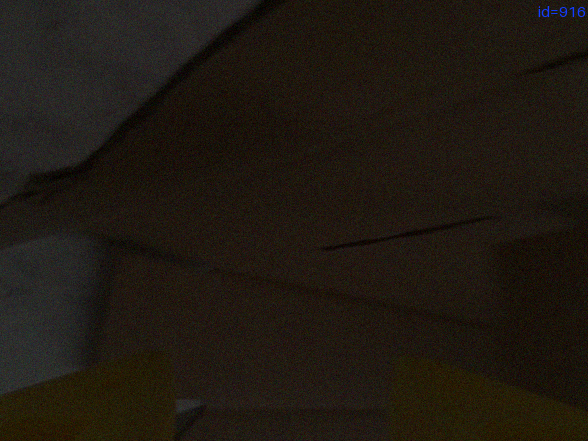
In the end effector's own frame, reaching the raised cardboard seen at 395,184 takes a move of 0.9 in to the right, 0.8 in up and 1.5 in forward.
